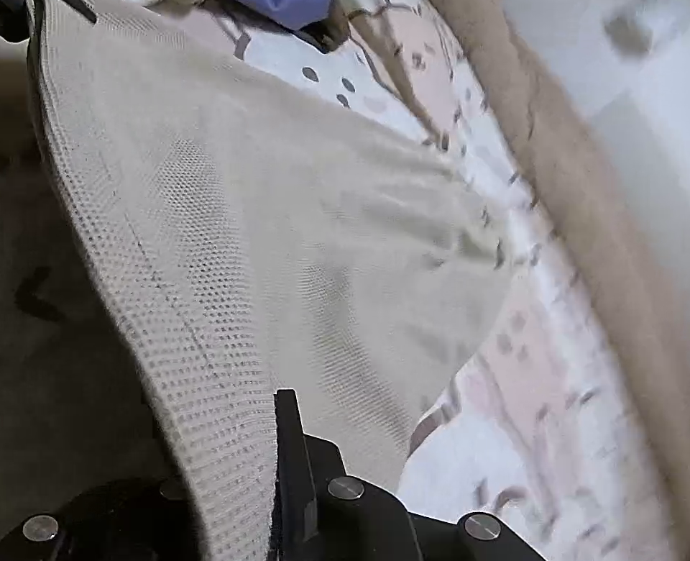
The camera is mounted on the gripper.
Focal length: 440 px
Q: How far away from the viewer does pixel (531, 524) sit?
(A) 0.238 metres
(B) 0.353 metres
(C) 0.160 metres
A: (B) 0.353 metres
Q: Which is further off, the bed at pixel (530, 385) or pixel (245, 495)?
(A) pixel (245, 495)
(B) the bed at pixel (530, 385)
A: (B) the bed at pixel (530, 385)
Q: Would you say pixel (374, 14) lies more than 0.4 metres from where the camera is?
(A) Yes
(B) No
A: (A) Yes
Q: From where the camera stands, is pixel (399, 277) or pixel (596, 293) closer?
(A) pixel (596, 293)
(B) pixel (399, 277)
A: (B) pixel (399, 277)
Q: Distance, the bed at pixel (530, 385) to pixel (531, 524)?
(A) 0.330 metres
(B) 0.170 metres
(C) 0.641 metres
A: (B) 0.170 metres
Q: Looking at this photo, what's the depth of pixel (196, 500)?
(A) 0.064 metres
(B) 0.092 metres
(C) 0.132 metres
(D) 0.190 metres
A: (A) 0.064 metres
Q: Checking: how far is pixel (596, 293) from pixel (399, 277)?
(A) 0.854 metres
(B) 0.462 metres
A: (A) 0.854 metres
